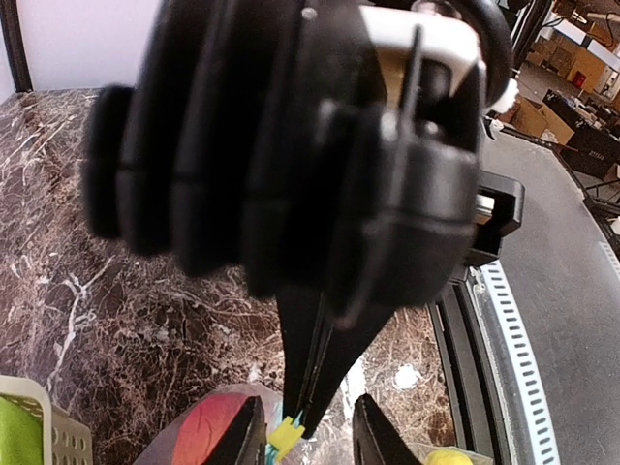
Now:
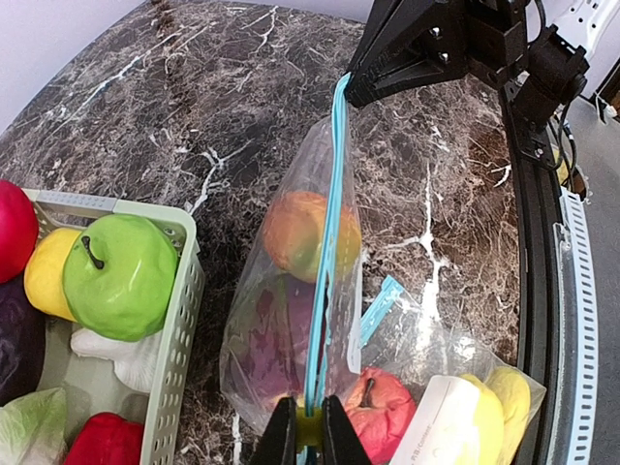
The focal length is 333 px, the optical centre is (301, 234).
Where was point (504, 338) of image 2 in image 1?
[434, 413]
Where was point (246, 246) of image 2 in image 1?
[125, 387]
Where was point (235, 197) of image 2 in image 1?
[104, 330]
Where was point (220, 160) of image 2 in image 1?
[82, 287]
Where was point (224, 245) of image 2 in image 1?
[102, 389]
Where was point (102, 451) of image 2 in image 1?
out of view
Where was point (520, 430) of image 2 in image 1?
out of view
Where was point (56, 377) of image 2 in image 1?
out of view
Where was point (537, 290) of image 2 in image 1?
[459, 348]
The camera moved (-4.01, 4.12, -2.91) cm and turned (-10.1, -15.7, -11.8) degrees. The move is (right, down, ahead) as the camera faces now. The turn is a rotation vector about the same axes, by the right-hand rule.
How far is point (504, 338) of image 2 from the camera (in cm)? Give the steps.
In image 1: (434, 413)
Lens distortion: too large to triangulate
Depth: about 25.8 cm
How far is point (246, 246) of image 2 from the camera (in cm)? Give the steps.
In image 1: (125, 387)
Lens distortion: too large to triangulate
Depth: about 28.6 cm
